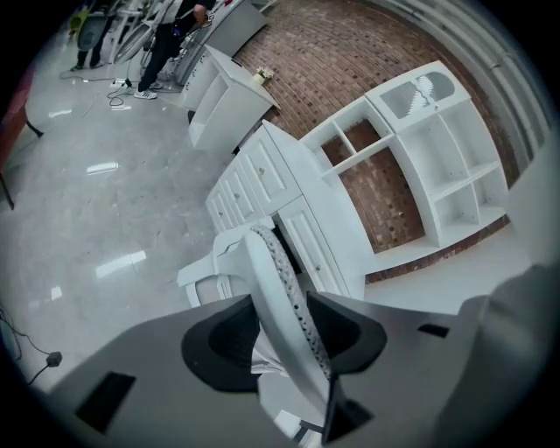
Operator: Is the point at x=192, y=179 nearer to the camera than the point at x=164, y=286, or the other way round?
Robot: point at x=164, y=286
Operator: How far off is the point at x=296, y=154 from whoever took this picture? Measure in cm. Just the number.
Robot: 61
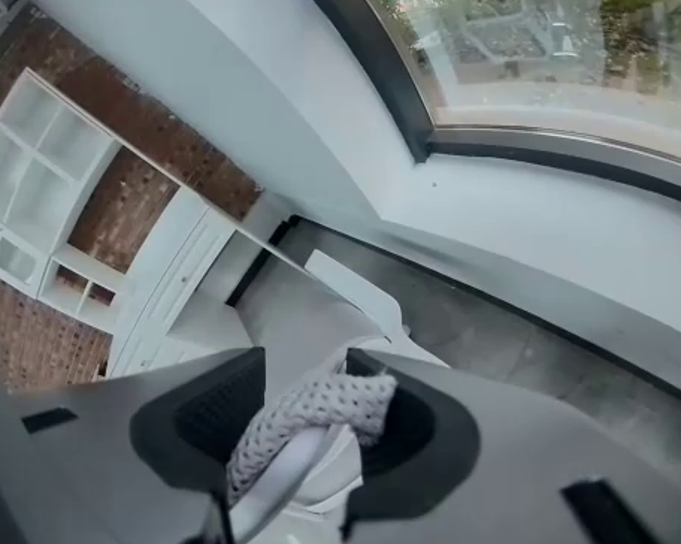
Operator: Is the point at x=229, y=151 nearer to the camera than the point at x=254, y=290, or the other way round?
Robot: point at x=229, y=151
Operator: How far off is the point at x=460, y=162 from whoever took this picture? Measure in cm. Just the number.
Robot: 62
